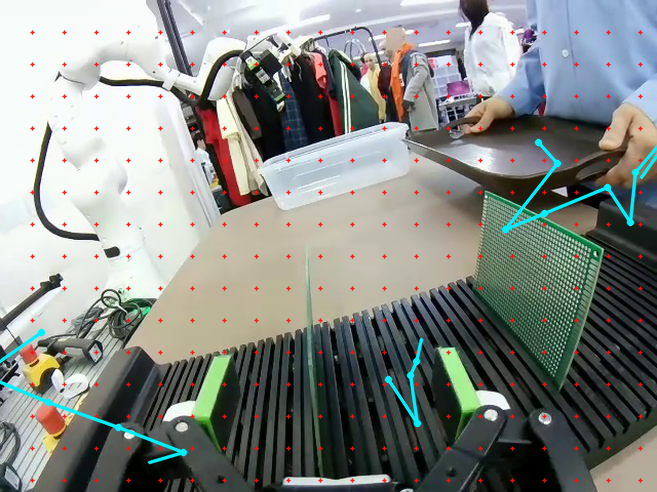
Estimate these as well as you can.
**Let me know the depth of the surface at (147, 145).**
Approximately 173.5 cm

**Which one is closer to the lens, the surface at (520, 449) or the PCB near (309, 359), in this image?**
The surface at (520, 449)

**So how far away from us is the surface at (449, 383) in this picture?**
Approximately 11.4 cm

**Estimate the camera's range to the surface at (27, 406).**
Approximately 53.9 cm

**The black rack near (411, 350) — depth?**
Approximately 22.9 cm

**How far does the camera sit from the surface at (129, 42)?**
Approximately 72.7 cm

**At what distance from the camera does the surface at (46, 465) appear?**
Approximately 15.5 cm

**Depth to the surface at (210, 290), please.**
Approximately 47.8 cm

